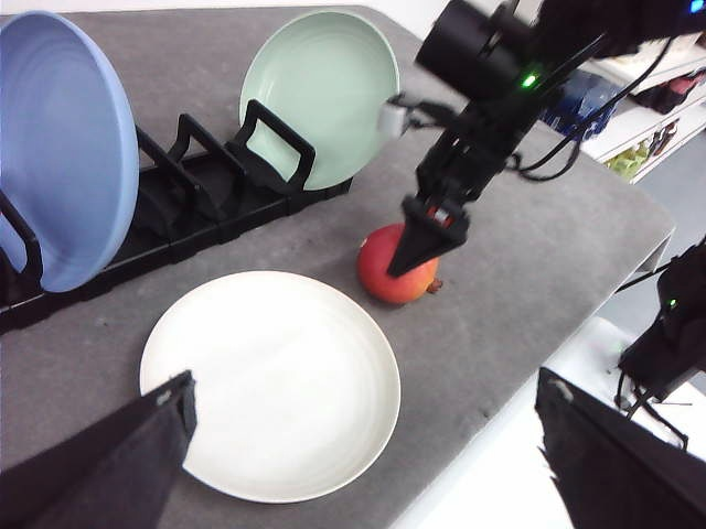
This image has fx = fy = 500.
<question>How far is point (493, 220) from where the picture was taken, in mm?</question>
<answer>687 mm</answer>
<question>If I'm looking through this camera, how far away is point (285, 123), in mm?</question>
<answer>552 mm</answer>
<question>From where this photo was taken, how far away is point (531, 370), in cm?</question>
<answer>51.7 cm</answer>
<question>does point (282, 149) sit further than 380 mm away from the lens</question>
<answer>yes</answer>
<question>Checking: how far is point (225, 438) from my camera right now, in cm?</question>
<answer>37.0 cm</answer>
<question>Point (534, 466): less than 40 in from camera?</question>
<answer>yes</answer>
